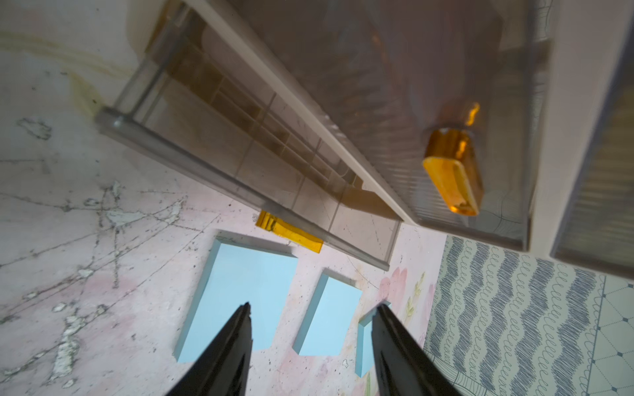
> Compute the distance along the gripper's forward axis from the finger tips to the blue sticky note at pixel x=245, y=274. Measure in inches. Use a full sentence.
The axial distance from the jaws to the blue sticky note at pixel x=245, y=274 is 2.4in.
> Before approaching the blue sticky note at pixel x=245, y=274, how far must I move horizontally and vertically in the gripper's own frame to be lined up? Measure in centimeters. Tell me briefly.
Move the gripper 5.1cm left and 4.0cm down.
